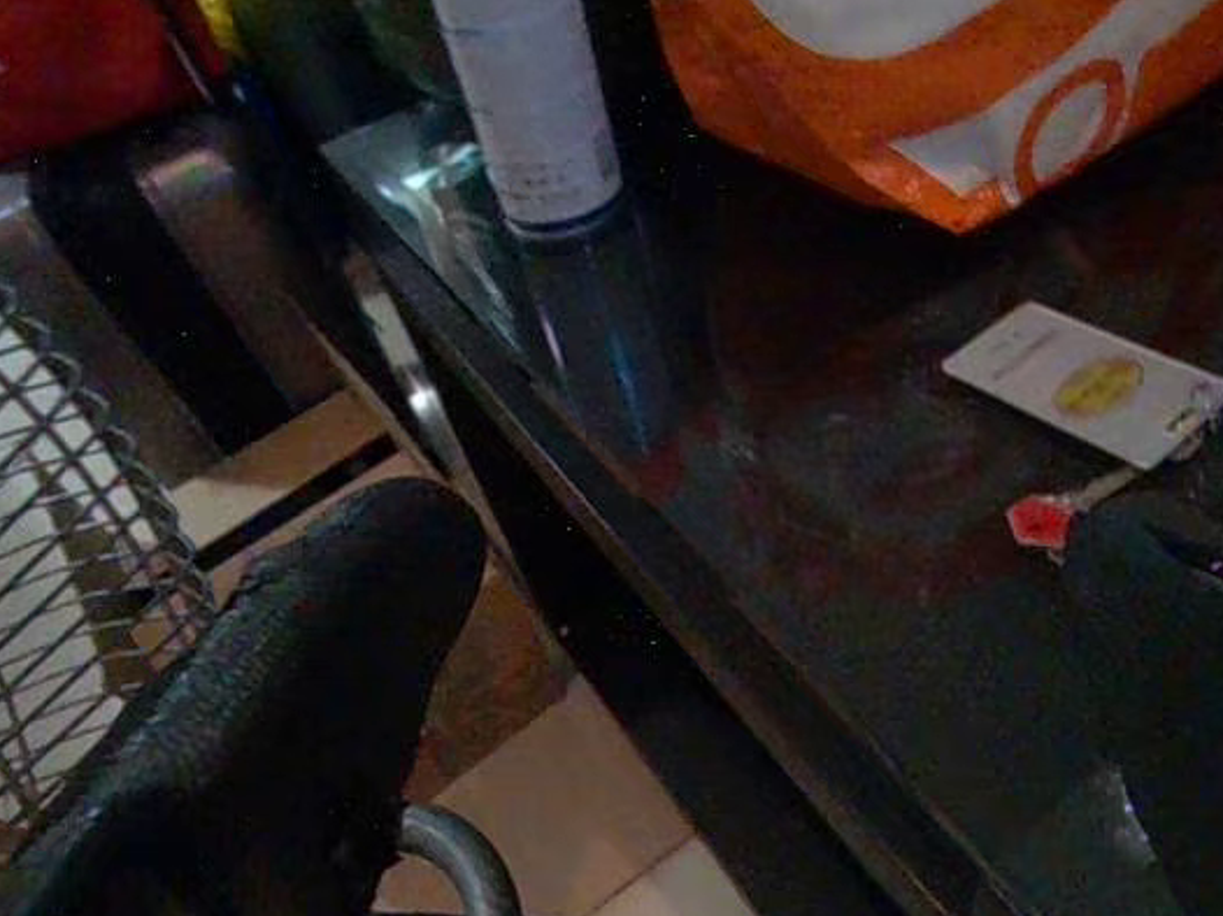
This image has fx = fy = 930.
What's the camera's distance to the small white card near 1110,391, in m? 0.322 m
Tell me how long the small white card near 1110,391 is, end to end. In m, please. 0.084 m
